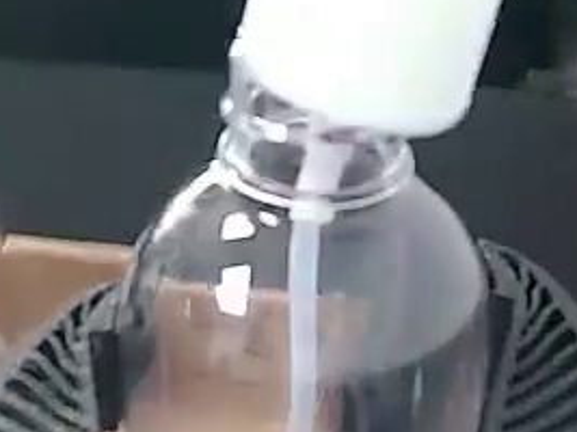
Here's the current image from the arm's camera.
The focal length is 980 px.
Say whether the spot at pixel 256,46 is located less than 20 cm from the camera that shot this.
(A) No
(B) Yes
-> (B)
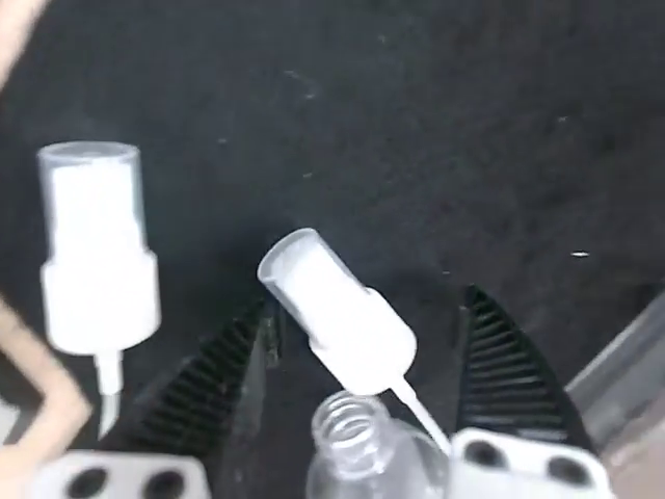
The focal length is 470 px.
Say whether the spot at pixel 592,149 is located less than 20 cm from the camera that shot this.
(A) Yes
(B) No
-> (A)
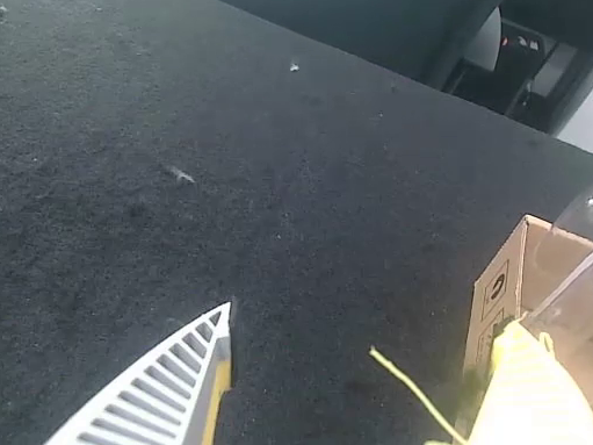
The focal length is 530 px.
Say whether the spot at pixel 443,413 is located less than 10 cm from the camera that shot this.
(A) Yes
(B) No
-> (B)
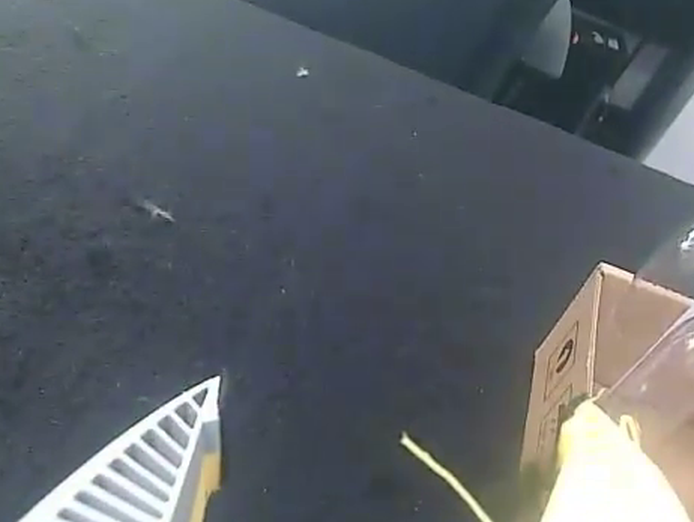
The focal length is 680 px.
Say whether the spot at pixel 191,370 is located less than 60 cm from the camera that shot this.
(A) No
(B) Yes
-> (B)
